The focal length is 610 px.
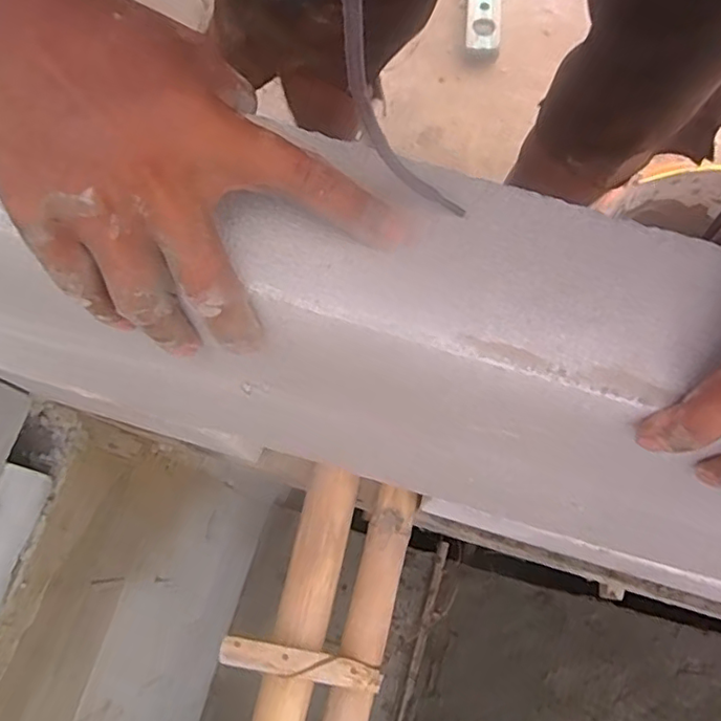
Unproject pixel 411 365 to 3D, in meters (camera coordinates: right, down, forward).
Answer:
(0.023, 0.002, 0.278)

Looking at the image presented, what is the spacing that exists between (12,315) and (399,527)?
2.076 ft

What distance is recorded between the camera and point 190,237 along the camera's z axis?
0.23 m

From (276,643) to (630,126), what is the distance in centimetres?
73.4

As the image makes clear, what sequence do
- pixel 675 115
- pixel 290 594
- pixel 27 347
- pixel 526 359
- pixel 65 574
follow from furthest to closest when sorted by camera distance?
pixel 65 574, pixel 290 594, pixel 675 115, pixel 27 347, pixel 526 359

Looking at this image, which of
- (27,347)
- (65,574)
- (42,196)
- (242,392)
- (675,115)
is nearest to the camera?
(42,196)

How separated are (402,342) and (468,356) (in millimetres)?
28

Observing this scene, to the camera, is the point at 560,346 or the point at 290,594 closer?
the point at 560,346

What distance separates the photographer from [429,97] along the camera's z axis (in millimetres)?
1158

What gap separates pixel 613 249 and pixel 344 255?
0.412 feet

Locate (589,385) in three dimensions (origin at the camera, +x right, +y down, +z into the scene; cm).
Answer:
(9.4, 1.0, 25.3)

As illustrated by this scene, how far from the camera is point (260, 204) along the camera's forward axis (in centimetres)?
27.5

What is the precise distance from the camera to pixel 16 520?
3.277 feet

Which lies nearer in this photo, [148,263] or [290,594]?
[148,263]

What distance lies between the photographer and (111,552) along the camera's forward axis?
1401 millimetres

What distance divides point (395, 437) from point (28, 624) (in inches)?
41.44

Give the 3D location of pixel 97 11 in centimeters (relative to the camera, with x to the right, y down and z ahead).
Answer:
(-9.7, -12.9, 22.7)

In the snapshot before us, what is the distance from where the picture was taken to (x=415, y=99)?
3.796ft

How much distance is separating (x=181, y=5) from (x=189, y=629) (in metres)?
2.00

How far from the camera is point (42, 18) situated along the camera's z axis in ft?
0.72

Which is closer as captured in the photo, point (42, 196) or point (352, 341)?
point (42, 196)

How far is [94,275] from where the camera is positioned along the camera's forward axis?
254mm

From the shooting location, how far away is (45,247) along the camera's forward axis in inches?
9.50
